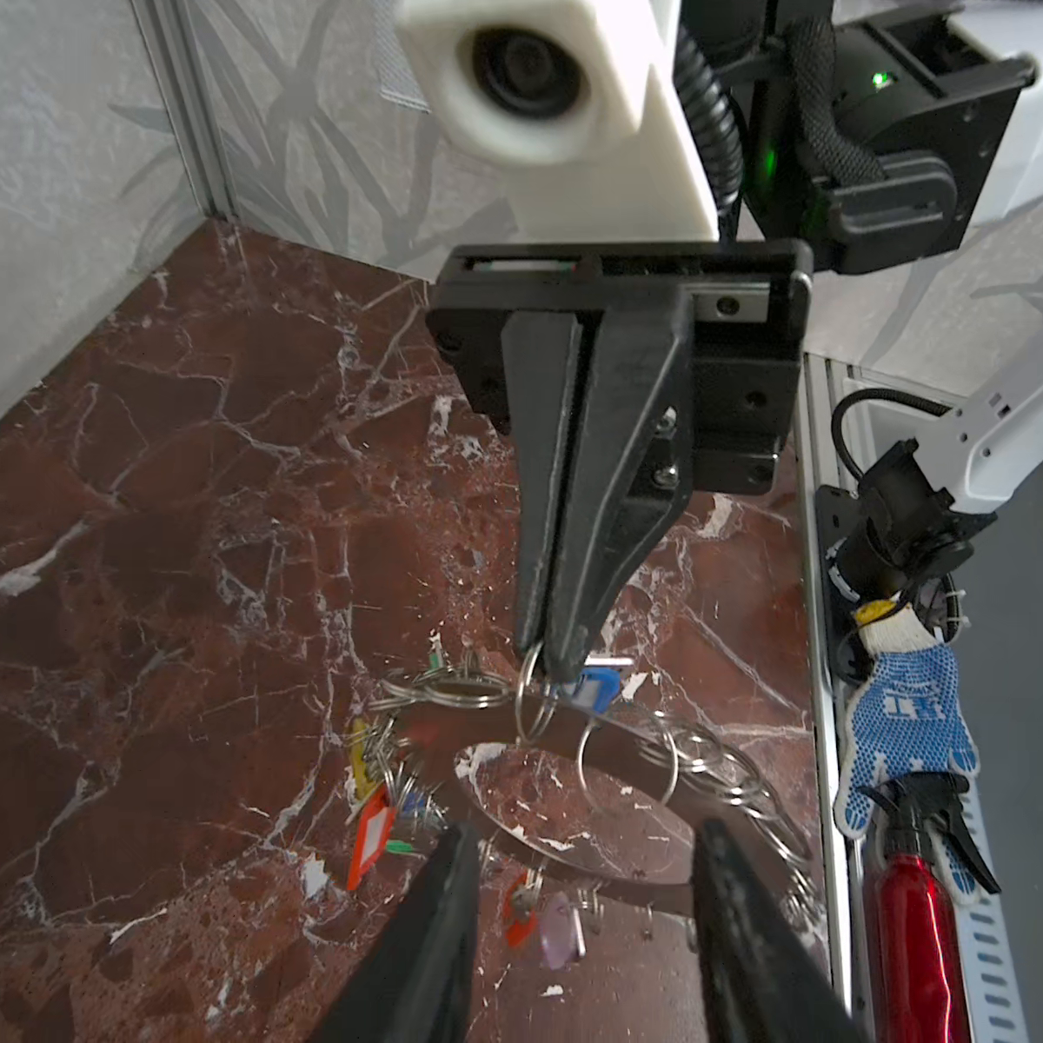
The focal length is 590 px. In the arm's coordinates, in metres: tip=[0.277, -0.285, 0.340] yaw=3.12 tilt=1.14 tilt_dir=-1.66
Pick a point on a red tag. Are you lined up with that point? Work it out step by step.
Red tag: pixel (375, 827)
Where the gripper would land if it went straight down: (498, 972)
Gap right in the image ≈ -0.083 m
Gap up in the image ≈ 0.068 m
Image right, in the arm's axes = (cos(yaw), sin(yaw)) = (cos(3.12), sin(3.12)) = (-1.000, 0.022)
Image up, in the arm's axes = (-sin(yaw), cos(yaw)) = (-0.022, -1.000)
Move = gap right × image right + gap up × image up = -0.083 × (-1.000, 0.022) + 0.068 × (-0.022, -1.000) = (0.082, -0.070) m
New position = tip + move = (0.277, -0.285) + (0.082, -0.070) = (0.359, -0.355) m
Distance to move = √(0.082² + (-0.070)²) = 0.108 m
Lined up (within 0.02 m)? 0.108 ≥ 0.02, so no
